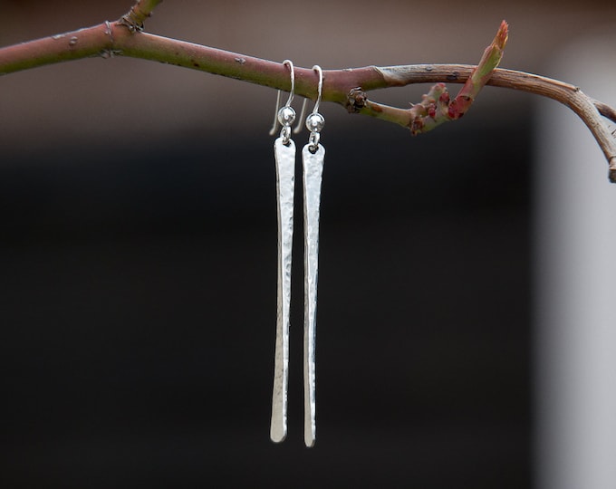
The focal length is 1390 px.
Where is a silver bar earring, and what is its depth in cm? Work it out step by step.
Pixel: (312, 261)
Edges: (307, 445), (315, 65)
Apparent size = √((315 - 307)² + (445 - 65)²) = 380 px
Physical size ≈ 7.3 cm
Depth = focal length · physical size / apparent size = 1390 · 7.3 / 380 = 26.7 cm
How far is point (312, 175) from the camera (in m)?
0.270
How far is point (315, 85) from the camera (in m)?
0.258
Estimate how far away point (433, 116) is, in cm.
26.4
